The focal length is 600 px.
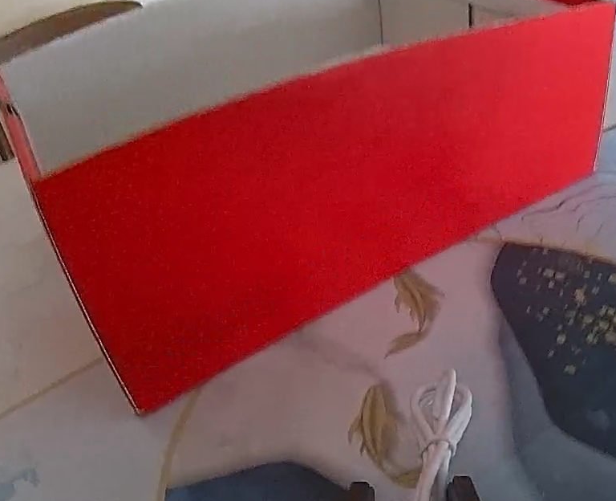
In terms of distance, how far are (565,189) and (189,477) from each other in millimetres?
245

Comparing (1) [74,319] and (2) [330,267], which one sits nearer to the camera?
(2) [330,267]

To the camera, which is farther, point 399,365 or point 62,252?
point 399,365

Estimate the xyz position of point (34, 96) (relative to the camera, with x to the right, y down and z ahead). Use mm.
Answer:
(-168, -97, 332)

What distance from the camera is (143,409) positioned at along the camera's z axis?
8.89 inches

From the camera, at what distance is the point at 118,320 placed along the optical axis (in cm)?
19.9

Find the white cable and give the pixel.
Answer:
[436,435]

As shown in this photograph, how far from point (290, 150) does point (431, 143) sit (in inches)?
2.59

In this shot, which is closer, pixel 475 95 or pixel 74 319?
pixel 475 95

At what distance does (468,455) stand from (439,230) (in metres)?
0.11

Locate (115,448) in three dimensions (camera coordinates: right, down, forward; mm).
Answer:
(-77, 73, 217)

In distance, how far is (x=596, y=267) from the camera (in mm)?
258

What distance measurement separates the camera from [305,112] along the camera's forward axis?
0.20 metres

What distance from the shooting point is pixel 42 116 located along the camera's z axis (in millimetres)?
339

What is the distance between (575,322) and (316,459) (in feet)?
0.40

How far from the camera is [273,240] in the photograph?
8.74 inches

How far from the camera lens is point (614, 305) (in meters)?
0.24

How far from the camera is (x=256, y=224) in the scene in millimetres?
213
